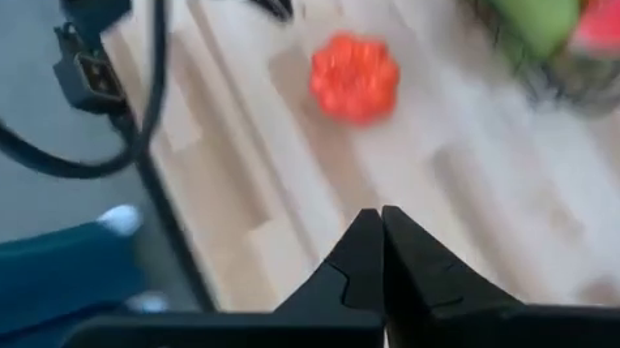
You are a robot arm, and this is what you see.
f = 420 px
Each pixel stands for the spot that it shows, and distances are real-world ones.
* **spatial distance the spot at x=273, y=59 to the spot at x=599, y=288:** 353 mm
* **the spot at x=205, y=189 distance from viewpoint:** 414 mm
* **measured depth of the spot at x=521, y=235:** 355 mm
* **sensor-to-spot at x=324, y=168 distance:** 392 mm
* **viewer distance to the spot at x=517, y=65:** 358 mm
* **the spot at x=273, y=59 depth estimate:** 405 mm
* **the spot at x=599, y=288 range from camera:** 342 mm
